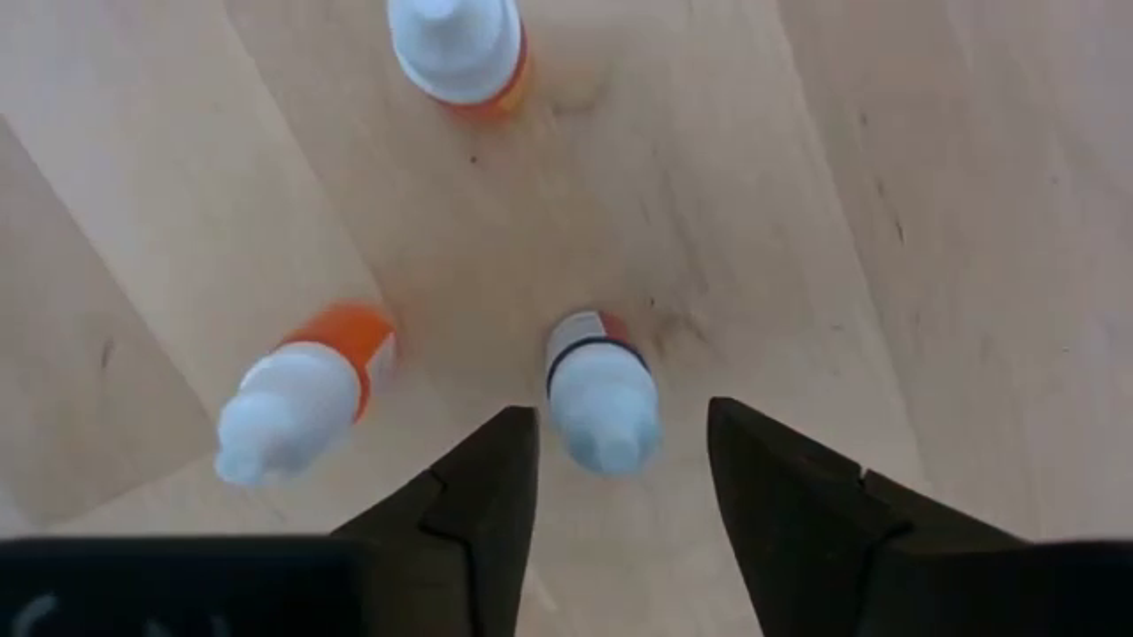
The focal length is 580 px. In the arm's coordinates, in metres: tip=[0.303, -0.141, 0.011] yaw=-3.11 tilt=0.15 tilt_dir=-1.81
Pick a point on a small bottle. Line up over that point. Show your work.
Small bottle: pixel (601, 390)
Spot straight below the gripper: (625, 418)
Error right in the picture ≈ -0.007 m
Error up in the picture ≈ 0.014 m
Picture right, in the arm's axes = (cos(yaw), sin(yaw)) = (cos(-3.11), sin(-3.11)) = (-1.000, -0.032)
Picture up, in the arm's axes = (-sin(yaw), cos(yaw)) = (0.032, -1.000)
Move = error right * picture right + error up * picture up = -0.007 * (-1.000, -0.032) + 0.014 * (0.032, -1.000) = (0.007, -0.014) m
Target = tip + move = (0.303, -0.141) + (0.007, -0.014) = (0.310, -0.155) m
Distance to move = sqrt(0.007^2 + (-0.014)^2) = 0.016 m
Lined up to begin with (within 0.02 m)? 0.016 < 0.02, so yes
